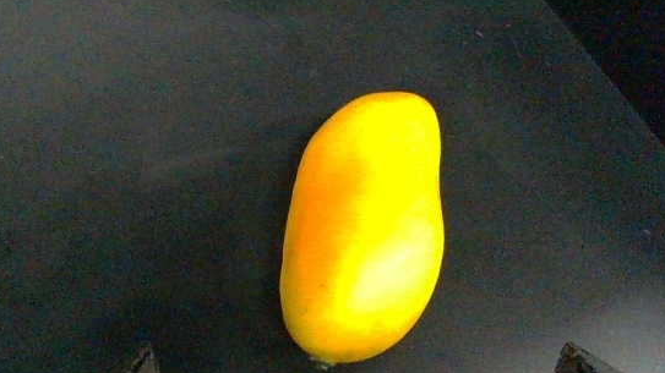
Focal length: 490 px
1. Edge to edge, how wide is the unpicked mango at pixel [365, 226]? (Unit: millimetres)
58 mm
2. From where this photo was taken, how far away is the unpicked mango at pixel [365, 226]? (Unit: millimetres)
167 mm
